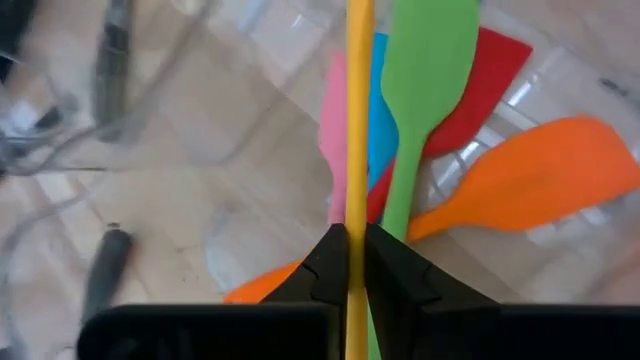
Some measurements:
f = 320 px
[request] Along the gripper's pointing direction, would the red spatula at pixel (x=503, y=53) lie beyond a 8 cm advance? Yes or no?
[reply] no
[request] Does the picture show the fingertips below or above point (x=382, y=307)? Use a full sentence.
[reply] The fingertips appear above point (x=382, y=307) in the picture.
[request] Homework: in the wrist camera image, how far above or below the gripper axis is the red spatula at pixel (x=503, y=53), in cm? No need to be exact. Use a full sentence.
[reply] In the gripper's frame, the red spatula at pixel (x=503, y=53) sits relative to its pointing line, up or down, at 6 cm up.
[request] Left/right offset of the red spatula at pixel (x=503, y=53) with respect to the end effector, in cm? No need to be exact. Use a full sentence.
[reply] The left-right offset of the red spatula at pixel (x=503, y=53) with respect to the end effector is 7 cm right.
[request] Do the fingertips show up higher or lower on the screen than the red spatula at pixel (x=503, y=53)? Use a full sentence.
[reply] In the image, the fingertips appear lower than the red spatula at pixel (x=503, y=53).
